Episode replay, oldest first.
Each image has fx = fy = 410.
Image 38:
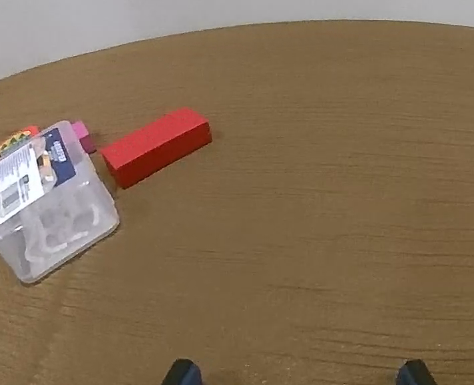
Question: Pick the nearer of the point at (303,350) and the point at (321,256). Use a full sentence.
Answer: Looking at the point at (303,350) and the point at (321,256), the camera sits closer to the point at (303,350).

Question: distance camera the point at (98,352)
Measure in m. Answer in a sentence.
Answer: The distance from the camera to the point at (98,352) comes out to 0.148 metres.

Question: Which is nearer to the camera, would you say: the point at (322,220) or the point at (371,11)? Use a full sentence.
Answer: Out of the point at (322,220) and the point at (371,11), closest to the camera is the point at (322,220).

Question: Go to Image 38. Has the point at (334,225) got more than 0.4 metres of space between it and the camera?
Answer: no

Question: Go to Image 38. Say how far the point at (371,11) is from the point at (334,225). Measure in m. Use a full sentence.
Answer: From the point at (371,11) to the point at (334,225) it is 0.339 metres.

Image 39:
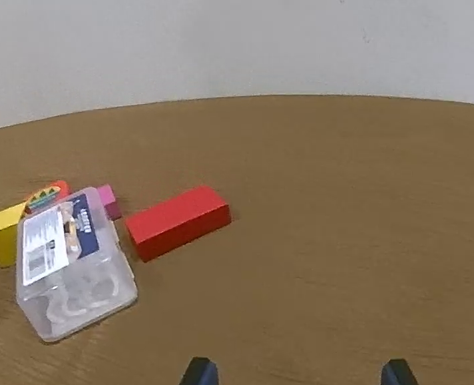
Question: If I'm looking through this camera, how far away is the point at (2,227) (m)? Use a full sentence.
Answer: In this image, the depth of the point at (2,227) is roughly 0.266 metres.

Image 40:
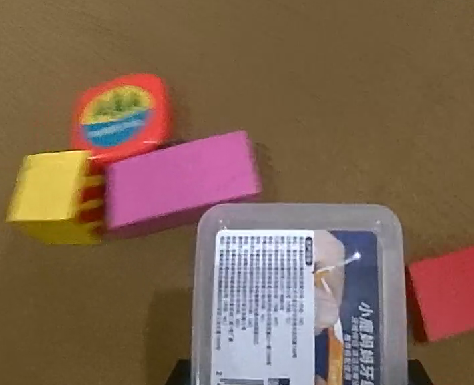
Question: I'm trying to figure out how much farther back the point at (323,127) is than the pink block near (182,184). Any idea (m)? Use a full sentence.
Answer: In this image, the point at (323,127) is behind the pink block near (182,184) by roughly 0.031 metres.

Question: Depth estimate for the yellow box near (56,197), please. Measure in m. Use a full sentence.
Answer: The range from the camera to the yellow box near (56,197) is 0.166 metres.

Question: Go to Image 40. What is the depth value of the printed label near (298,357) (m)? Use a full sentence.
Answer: The printed label near (298,357) lies at roughly 0.101 metres from the camera.

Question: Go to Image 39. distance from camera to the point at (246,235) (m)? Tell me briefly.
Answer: The point at (246,235) sits 0.250 metres from the camera.

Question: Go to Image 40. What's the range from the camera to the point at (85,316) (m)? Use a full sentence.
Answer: The point at (85,316) has a depth from the camera of 0.174 metres.

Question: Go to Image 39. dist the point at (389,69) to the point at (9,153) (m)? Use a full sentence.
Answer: From the point at (389,69) to the point at (9,153) it is 0.510 metres.

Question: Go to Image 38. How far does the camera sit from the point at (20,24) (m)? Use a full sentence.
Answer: The distance between the lens and the point at (20,24) is 0.527 metres.

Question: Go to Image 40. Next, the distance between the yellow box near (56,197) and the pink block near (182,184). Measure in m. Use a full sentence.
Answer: The real-world distance between the yellow box near (56,197) and the pink block near (182,184) is approximately 0.057 metres.

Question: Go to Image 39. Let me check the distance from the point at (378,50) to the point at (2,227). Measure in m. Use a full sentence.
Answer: The real-world distance between the point at (378,50) and the point at (2,227) is approximately 0.399 metres.

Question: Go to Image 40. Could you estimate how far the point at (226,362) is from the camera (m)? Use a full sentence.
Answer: Along the camera's viewing axis, the point at (226,362) is 0.102 metres out.

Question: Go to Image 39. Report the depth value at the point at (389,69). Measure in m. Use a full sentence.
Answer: Relative to the camera, the point at (389,69) sits at a depth of 0.422 metres.

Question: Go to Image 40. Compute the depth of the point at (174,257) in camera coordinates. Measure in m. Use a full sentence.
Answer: The camera sees the point at (174,257) at a depth of 0.179 metres.

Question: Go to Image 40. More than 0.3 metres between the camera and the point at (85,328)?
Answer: no

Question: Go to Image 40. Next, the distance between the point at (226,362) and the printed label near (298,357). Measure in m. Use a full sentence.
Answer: The Euclidean distance from the point at (226,362) to the printed label near (298,357) measures 0.019 metres.

